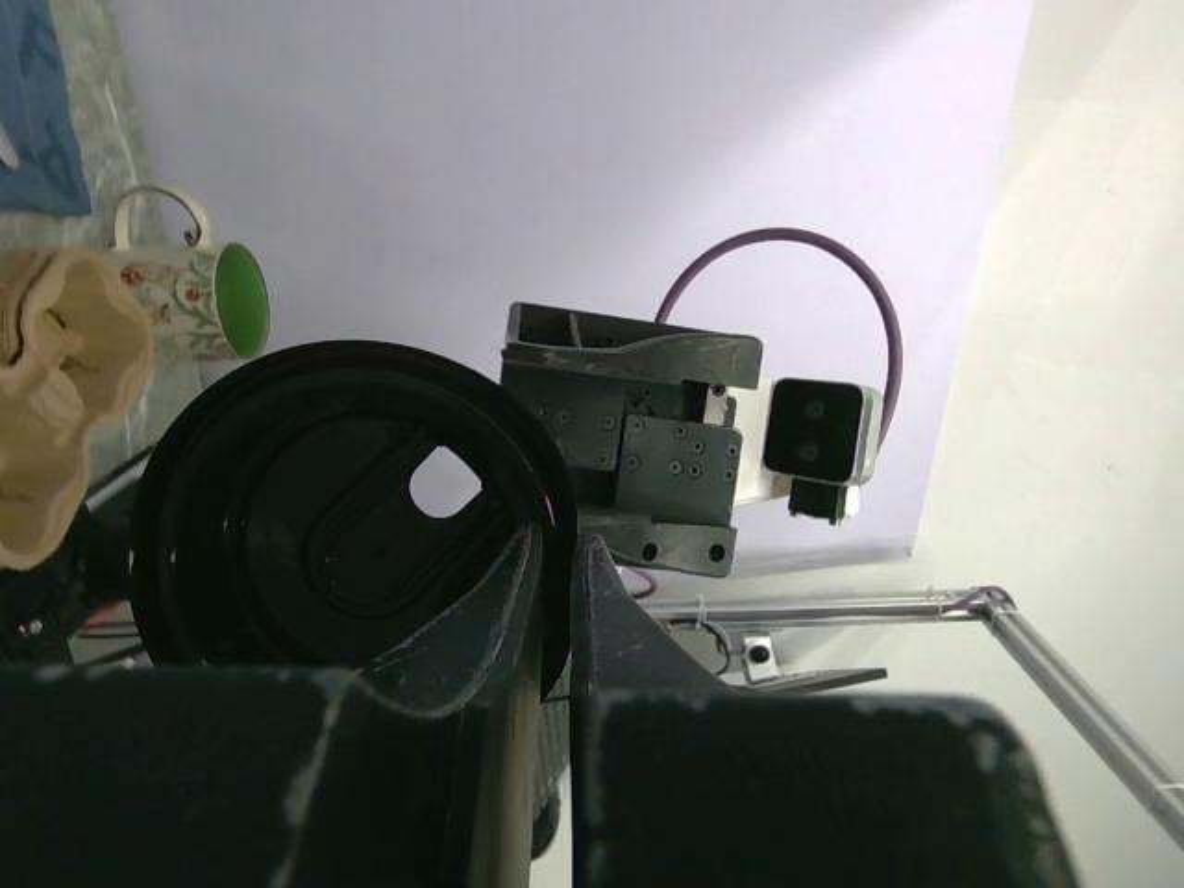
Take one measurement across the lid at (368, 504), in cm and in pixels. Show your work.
Real size ≈ 8.9 cm
Endpoints: (134, 504), (572, 504)
Size in pixels = 572 − 134 = 438 px
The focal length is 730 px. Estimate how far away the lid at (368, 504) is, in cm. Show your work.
Depth = focal length × real size ÷ size in pixels = 730 × 8.9 ÷ 438 = 14.8 cm
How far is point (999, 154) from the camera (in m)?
0.748
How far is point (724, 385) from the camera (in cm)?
28.0
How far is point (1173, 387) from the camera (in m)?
0.869
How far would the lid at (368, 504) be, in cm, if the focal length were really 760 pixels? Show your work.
Depth = focal length × real size ÷ size in pixels = 760 × 8.9 ÷ 438 = 15.4 cm
